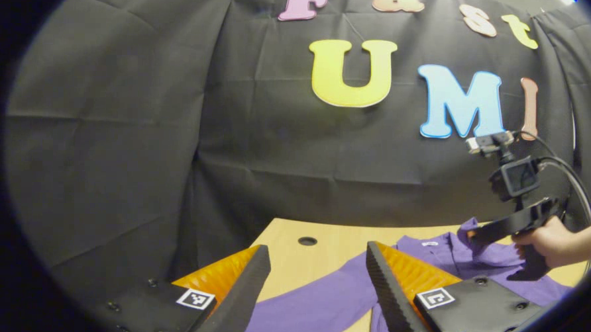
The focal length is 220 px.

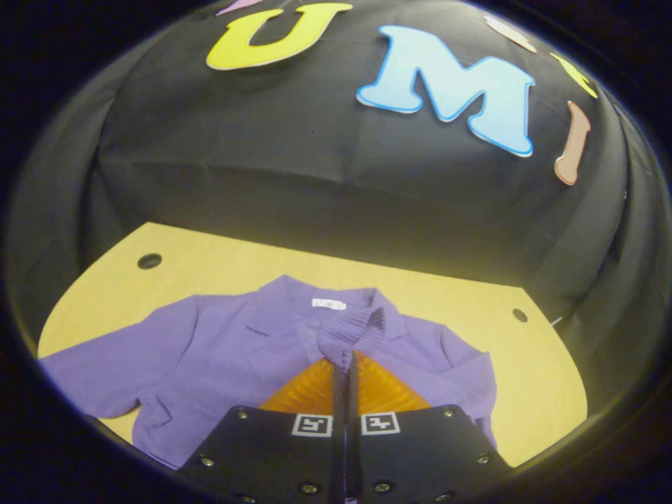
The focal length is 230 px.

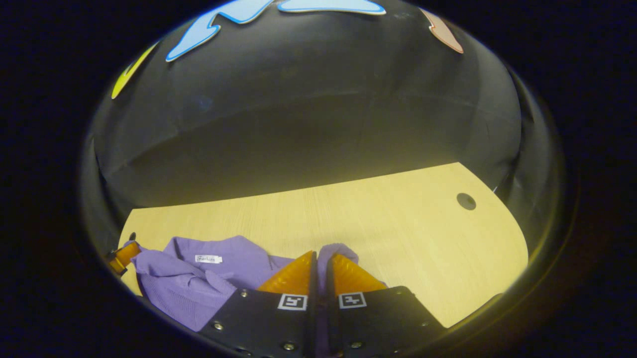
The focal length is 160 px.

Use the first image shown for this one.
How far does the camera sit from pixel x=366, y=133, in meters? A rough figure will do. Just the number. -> 0.75
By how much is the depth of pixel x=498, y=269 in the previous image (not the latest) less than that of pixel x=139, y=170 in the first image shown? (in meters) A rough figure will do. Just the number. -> 0.15
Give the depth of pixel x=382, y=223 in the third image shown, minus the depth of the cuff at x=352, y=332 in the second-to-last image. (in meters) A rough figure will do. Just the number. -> 0.06
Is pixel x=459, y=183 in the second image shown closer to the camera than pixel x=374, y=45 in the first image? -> yes
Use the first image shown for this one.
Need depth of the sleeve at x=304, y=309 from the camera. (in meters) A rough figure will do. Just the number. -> 0.32
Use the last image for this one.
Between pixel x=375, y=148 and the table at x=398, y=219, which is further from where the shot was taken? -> pixel x=375, y=148
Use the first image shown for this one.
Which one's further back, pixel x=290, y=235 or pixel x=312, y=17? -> pixel x=312, y=17
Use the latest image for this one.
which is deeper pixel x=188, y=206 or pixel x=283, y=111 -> pixel x=188, y=206
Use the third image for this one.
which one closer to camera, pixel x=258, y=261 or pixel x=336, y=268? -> pixel x=336, y=268
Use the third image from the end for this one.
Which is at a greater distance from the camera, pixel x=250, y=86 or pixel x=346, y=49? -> pixel x=250, y=86
